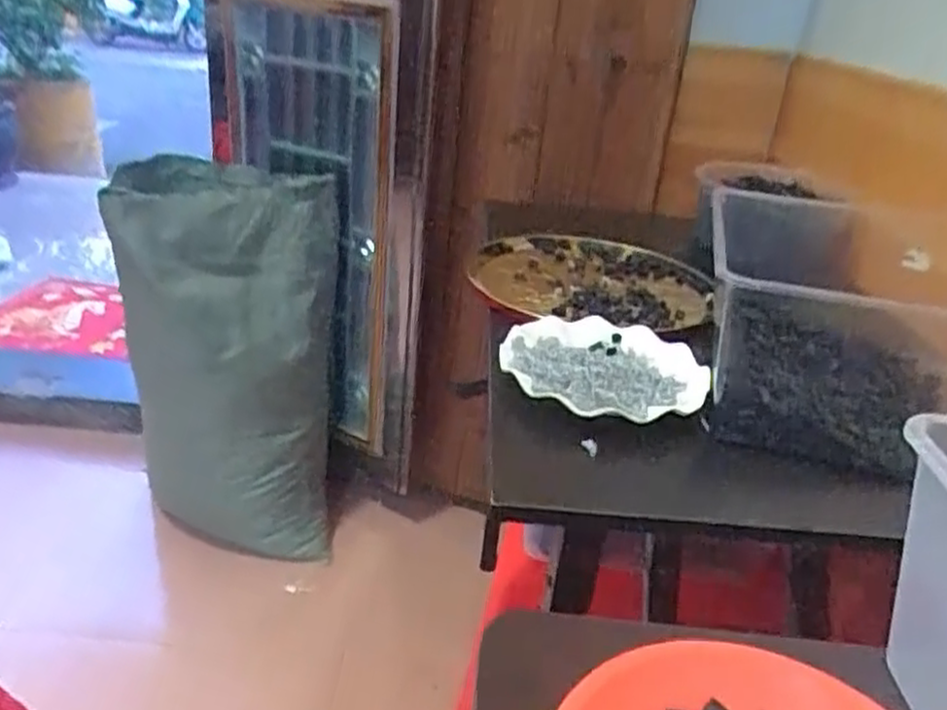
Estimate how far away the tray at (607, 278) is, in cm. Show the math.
Endpoints: (466, 267), (714, 295)
Actual span ≈ 30.8 cm
Apparent span = √((714 - 466)² + (295 - 267)²) = 250 px
Focal length ≈ 770 px
Distance = focal length × actual span / apparent span = 770 × 30.8 / 250 = 94.9 cm
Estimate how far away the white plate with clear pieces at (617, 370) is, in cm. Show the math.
Endpoints: (499, 346), (710, 390)
Actual span ≈ 19.9 cm
Apparent span = √((710 - 499)² + (390 - 346)²) = 216 px
Distance = focal length × actual span / apparent span = 770 × 19.9 / 216 = 70.9 cm
